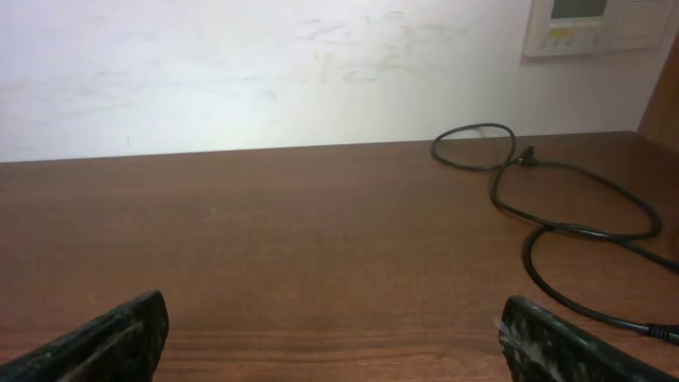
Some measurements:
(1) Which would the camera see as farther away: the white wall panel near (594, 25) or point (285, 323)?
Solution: the white wall panel near (594, 25)
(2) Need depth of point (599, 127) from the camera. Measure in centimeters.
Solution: 62.3 cm
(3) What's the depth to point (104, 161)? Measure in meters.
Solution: 0.610 m
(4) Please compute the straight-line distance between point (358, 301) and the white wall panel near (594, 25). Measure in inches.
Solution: 22.1 in
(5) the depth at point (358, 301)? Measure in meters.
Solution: 0.313 m
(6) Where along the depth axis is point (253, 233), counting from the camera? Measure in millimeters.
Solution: 408 mm
